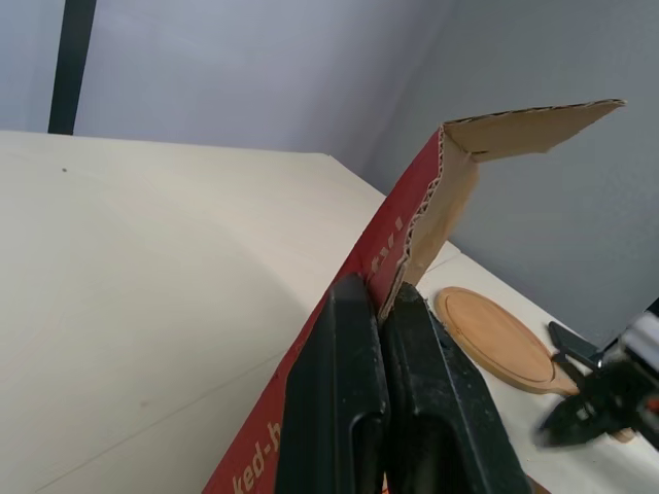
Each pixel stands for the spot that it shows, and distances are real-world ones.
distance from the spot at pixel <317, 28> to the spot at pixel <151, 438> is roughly 84 cm
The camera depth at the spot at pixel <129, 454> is 24 cm.
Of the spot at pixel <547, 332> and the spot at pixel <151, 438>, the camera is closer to the spot at pixel <151, 438>.
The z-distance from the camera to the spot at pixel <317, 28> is 85 cm.
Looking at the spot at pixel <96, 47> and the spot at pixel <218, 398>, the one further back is the spot at pixel <96, 47>.
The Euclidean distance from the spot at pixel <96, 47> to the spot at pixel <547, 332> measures 84 cm.
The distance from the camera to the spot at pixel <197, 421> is 27 cm.
